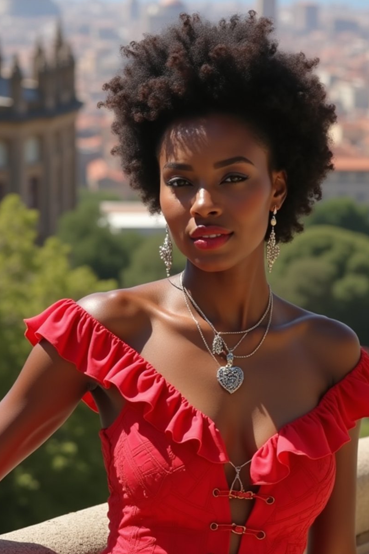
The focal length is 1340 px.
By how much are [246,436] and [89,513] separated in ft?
2.70

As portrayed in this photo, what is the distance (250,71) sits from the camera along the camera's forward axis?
111 inches

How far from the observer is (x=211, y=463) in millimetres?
2686

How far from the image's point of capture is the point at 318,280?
150ft

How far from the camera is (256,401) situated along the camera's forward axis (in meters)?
2.80

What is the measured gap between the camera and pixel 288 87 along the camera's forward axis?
2.87 m

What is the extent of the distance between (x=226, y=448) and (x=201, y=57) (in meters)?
0.82

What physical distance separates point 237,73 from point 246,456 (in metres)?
0.80

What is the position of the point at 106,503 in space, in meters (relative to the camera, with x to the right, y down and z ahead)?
(-0.20, 0.58, 3.44)

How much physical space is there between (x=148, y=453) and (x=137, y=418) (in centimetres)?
8

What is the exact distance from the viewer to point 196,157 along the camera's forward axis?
276 cm

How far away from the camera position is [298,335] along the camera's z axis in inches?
116

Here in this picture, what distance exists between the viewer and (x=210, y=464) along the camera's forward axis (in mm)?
2686

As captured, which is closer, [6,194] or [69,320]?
[69,320]

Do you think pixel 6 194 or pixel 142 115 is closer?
pixel 142 115

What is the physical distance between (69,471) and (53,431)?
15.9 m

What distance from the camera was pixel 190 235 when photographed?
2765 millimetres

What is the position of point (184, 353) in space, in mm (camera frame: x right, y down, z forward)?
(0, 161, 2823)

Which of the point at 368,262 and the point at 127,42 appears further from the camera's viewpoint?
the point at 368,262

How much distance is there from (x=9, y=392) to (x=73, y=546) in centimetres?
67

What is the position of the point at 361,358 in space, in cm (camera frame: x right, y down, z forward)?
(40, 18, 302)
